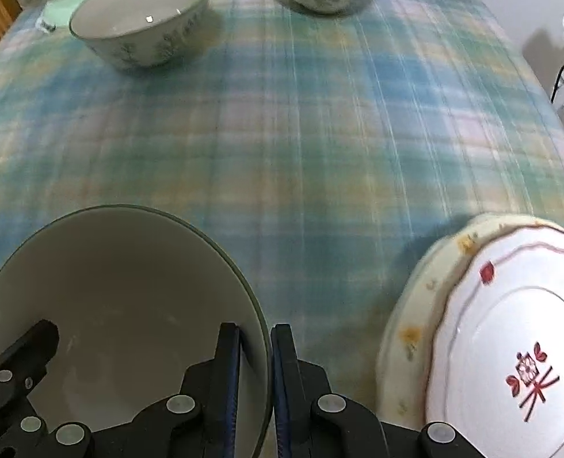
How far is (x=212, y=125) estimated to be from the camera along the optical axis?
260mm

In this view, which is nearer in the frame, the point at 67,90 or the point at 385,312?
the point at 385,312

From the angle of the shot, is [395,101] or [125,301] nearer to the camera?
[125,301]

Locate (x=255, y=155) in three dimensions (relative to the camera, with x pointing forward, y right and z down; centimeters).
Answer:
(24.9, -1.8, -5.2)

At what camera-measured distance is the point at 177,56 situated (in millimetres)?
297

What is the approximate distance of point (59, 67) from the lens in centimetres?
30.0

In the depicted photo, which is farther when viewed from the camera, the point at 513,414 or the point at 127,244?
the point at 513,414

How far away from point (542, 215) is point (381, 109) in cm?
16.4

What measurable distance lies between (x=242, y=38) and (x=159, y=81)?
0.093 m

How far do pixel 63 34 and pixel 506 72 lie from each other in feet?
1.716

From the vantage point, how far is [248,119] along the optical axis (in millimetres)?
263

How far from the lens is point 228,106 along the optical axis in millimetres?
269

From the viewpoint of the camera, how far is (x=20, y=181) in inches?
9.38

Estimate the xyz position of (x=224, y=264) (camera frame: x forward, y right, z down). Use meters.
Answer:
(0.118, -0.019, 0.012)

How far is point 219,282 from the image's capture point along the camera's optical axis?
121mm

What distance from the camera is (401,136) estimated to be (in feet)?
0.857

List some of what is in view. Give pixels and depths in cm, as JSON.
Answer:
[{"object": "plaid cloth", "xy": [284, 128], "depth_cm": 26.0}]

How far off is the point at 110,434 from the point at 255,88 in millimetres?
270
